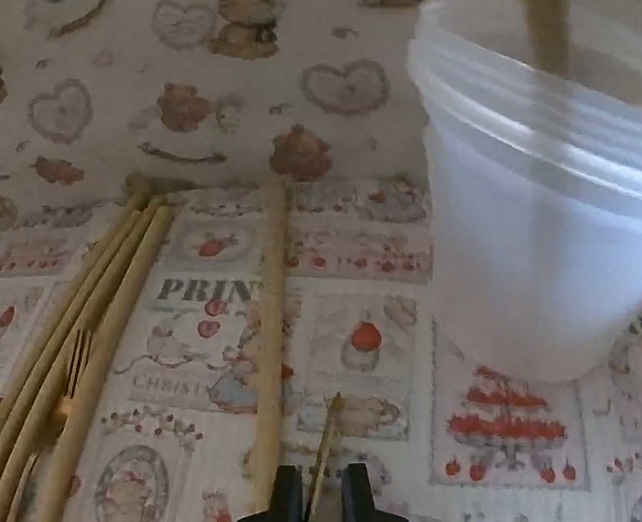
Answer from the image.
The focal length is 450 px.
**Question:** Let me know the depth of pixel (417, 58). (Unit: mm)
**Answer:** The camera is 100 mm from pixel (417, 58).

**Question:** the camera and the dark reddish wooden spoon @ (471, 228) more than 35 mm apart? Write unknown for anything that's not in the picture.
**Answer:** unknown

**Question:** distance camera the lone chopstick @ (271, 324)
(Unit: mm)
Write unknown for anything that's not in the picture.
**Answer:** That's 163 mm.

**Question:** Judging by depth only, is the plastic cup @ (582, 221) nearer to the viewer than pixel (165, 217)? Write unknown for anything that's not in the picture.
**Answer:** Yes.

